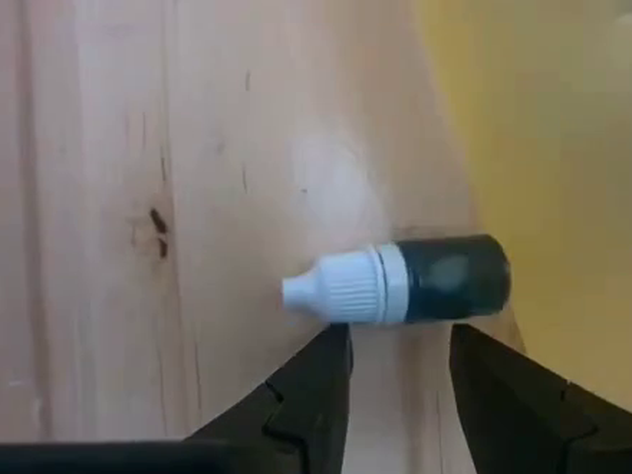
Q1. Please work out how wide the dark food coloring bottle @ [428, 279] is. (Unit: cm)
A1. The dark food coloring bottle @ [428, 279]: about 1.7 cm.

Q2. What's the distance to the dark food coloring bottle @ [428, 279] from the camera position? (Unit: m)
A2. 0.098 m.

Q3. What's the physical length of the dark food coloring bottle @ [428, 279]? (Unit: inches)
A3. It's about 1.9 in long.

